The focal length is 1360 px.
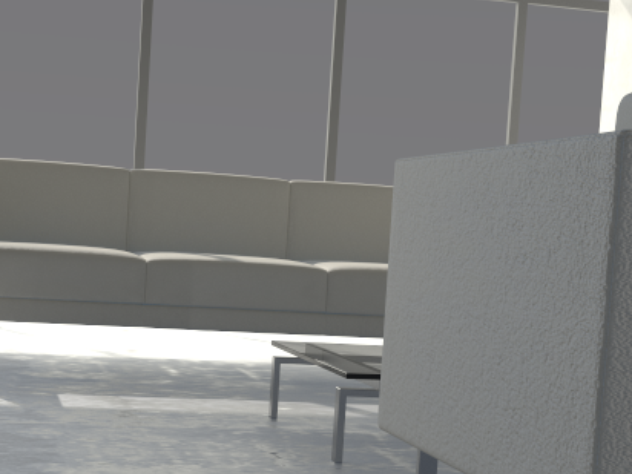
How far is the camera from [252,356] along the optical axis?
5034 millimetres

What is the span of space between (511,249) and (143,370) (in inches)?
109

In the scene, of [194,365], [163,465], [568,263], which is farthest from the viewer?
[194,365]

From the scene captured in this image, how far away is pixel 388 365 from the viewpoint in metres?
2.16

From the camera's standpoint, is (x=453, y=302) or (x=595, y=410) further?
(x=453, y=302)

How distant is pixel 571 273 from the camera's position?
1.52 m

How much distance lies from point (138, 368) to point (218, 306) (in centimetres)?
40

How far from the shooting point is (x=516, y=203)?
5.55 ft

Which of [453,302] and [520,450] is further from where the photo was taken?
[453,302]

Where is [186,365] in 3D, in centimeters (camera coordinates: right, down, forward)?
(-44, 43, 454)

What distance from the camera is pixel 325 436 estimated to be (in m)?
3.13

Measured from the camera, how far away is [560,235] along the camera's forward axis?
61.3 inches

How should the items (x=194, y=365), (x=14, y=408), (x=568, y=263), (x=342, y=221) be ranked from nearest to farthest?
(x=568, y=263) < (x=14, y=408) < (x=194, y=365) < (x=342, y=221)

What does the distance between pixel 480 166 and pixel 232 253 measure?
3.01 meters

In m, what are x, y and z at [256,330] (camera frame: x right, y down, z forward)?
(-0.18, 0.29, 4.20)

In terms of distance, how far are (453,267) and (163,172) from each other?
115 inches

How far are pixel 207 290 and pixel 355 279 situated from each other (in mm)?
468

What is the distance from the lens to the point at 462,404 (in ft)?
5.99

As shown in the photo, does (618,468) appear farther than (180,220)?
No

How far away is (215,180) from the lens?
4760mm

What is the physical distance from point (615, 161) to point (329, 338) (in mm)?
4789

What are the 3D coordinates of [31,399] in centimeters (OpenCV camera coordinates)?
(-73, 42, 345)

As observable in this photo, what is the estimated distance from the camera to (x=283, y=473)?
261cm
